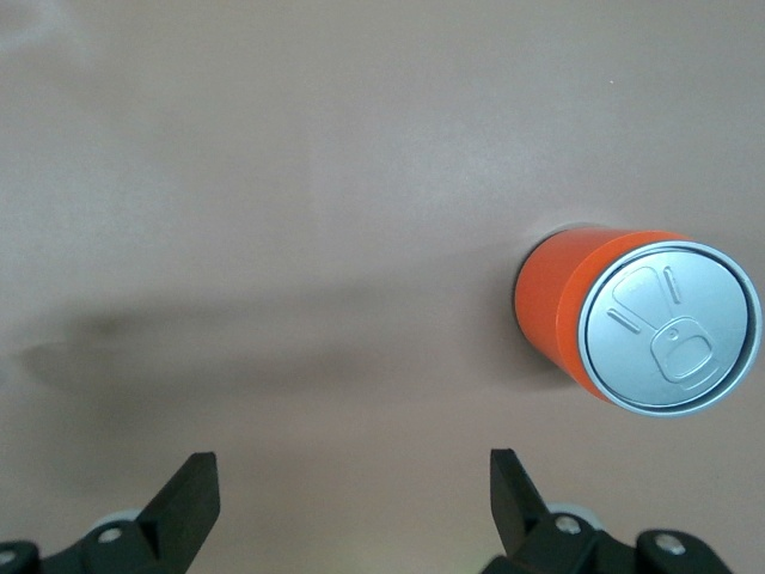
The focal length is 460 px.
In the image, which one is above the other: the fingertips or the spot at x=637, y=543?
the fingertips
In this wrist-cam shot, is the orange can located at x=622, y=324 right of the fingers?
yes
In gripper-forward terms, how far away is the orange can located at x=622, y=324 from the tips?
approximately 10.3 in
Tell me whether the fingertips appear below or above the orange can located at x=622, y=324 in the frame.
below
